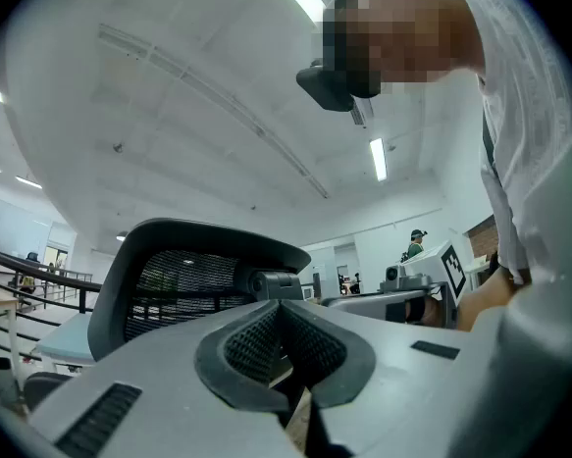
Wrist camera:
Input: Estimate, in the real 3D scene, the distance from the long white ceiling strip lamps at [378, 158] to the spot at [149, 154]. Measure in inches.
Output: Around 209.3 in.
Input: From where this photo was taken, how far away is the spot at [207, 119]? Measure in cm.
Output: Around 226.1 cm.
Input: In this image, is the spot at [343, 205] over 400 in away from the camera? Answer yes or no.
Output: No.
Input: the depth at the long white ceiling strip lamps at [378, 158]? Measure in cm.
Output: Around 274.3 cm.
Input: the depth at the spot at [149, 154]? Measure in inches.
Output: Around 101.3 in.
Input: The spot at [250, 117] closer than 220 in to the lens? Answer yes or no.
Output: Yes.
